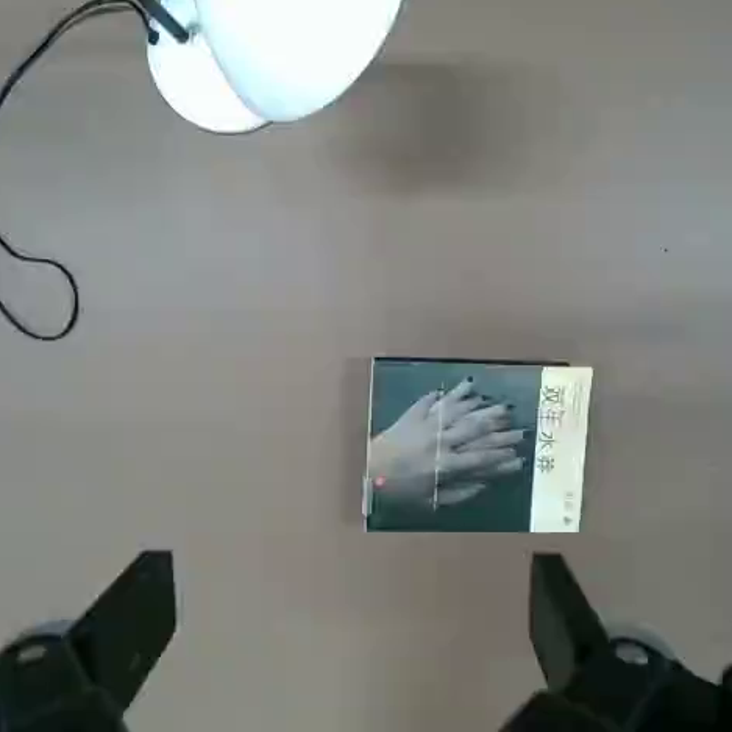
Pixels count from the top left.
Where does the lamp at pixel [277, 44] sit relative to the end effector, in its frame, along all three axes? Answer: The lamp at pixel [277, 44] is 0.045m left, 0.181m up and 0.141m forward.
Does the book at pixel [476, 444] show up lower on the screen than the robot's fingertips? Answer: No.
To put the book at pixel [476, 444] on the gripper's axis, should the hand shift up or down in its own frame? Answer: For pointing at the book at pixel [476, 444], the required vertical shift in the gripper's own frame is down.
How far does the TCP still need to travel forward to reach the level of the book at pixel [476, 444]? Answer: Estimated 0.410m.
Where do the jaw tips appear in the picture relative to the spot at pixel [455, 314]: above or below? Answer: In the picture, the jaw tips are below the spot at pixel [455, 314].
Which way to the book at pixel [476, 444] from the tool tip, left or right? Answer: Going by the photo, right.
